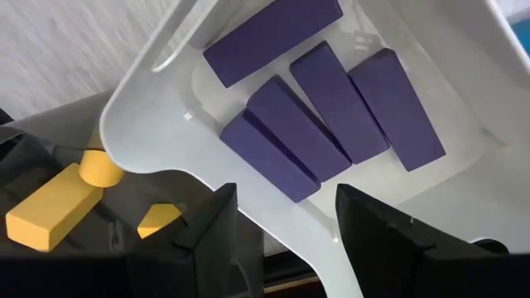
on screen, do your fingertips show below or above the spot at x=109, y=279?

above

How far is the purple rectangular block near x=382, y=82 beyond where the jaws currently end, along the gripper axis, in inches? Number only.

2.3

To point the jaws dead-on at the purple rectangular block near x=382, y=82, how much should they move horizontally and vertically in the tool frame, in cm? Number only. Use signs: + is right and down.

+5.5, -3.8

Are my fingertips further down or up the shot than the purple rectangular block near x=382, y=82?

down

